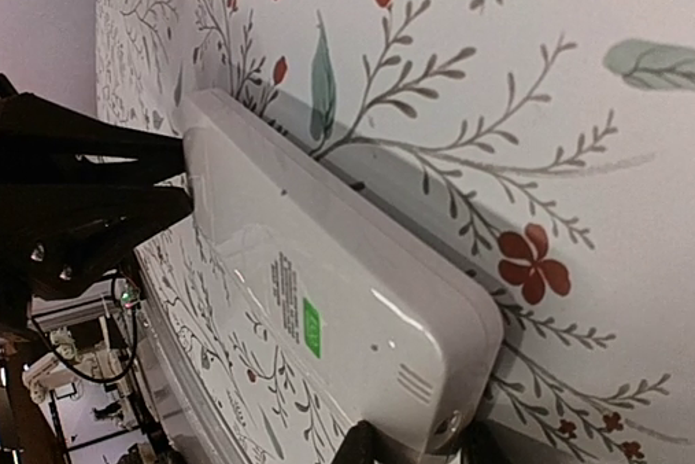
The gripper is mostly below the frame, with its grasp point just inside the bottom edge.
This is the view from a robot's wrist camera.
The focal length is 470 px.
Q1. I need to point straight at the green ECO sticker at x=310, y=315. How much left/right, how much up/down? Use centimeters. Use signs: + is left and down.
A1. +2.3, -2.3

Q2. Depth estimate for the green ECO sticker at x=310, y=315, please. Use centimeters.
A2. 9.8

